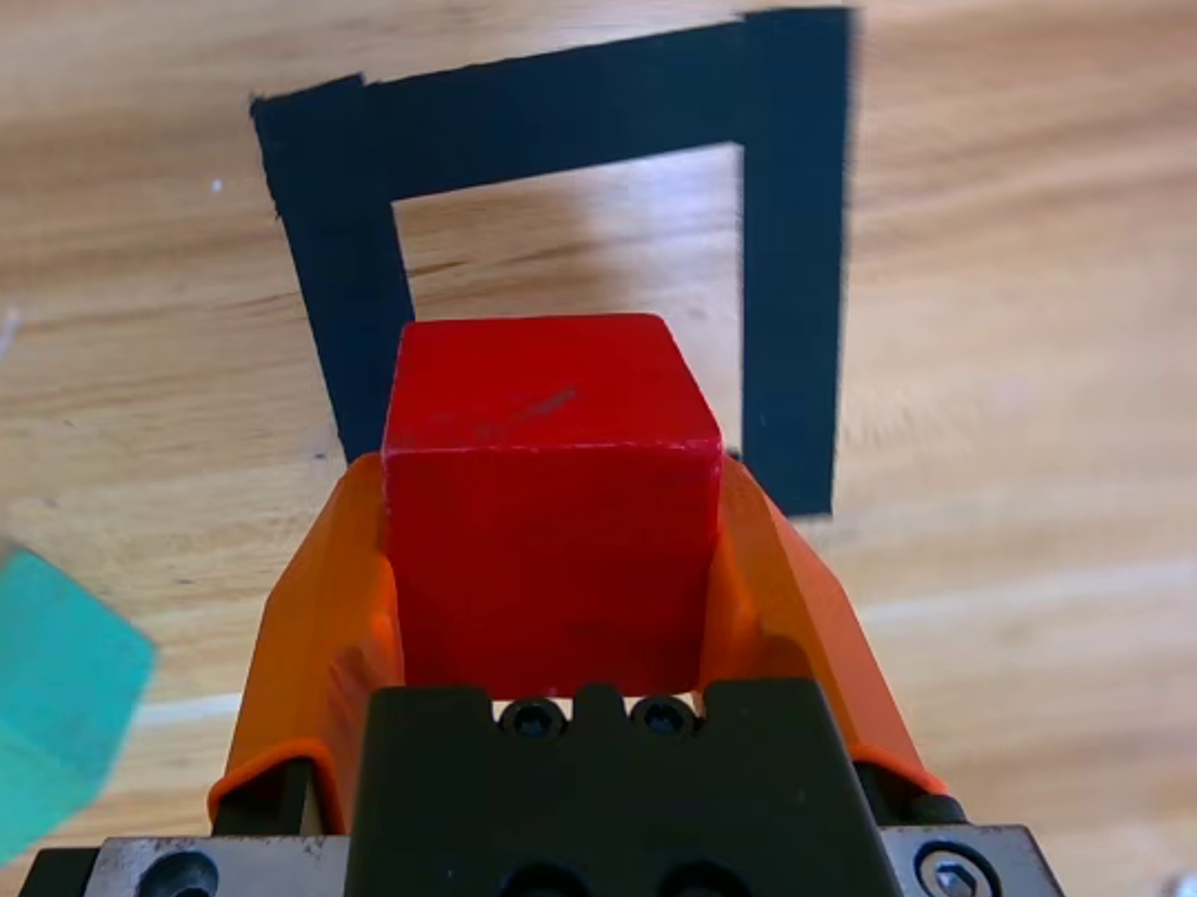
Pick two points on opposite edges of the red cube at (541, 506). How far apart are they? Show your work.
Actual size ≈ 4.3 cm
Edge pixels: (387, 512), (717, 501)
Apparent size = √((717 − 387)² + (512 − 501)²) = 330 px
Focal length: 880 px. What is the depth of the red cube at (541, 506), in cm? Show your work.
Distance from the camera = focal length × actual size ÷ apparent size = 880 × 4.3 ÷ 330 = 11.5 cm
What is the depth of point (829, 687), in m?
0.094
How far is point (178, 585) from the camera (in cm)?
19.4
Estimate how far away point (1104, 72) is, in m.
0.150
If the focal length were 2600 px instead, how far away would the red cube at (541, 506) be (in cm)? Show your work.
Distance from the camera = focal length × actual size ÷ apparent size = 2600 × 4.3 ÷ 330 = 33.9 cm
